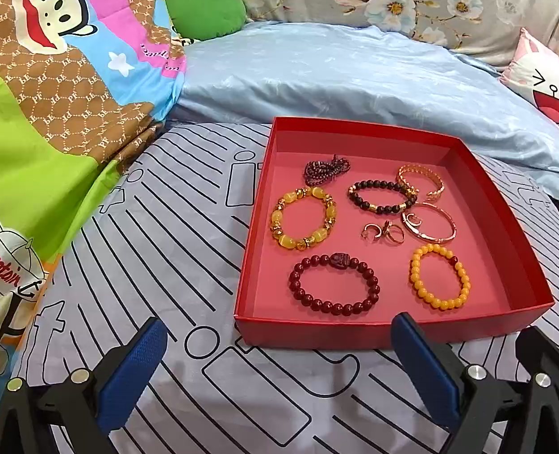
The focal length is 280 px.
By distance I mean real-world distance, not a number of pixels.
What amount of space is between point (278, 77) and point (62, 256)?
0.426 m

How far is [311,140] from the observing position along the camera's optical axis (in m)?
0.309

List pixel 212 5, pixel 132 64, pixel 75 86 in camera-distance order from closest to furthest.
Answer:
pixel 75 86
pixel 132 64
pixel 212 5

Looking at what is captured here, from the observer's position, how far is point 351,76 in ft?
1.490

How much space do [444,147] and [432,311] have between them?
21.9 cm

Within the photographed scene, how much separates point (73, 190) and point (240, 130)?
0.779 feet

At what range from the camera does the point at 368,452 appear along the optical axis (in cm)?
12.0

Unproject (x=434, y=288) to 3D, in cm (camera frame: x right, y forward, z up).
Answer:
(12.6, 19.5, -4.9)

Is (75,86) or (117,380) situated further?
(75,86)

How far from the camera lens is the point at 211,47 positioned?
0.654 metres

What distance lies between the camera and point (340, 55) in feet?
1.899

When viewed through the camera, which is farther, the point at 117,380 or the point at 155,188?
the point at 155,188

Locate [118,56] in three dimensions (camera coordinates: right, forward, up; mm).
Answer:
(-283, 354, 304)

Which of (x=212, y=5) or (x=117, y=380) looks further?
(x=212, y=5)

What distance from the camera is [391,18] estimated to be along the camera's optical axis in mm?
825

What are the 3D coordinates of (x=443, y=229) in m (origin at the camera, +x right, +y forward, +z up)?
(0.163, 0.239, -0.001)

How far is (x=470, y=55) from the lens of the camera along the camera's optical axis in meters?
0.805

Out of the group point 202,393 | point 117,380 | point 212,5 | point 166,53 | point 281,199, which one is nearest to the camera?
point 117,380

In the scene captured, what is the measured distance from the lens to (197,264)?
21.8 centimetres

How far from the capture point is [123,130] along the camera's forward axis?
322mm

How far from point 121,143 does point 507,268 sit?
0.478 meters

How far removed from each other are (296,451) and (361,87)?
1.600 ft

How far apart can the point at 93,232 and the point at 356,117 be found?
424mm
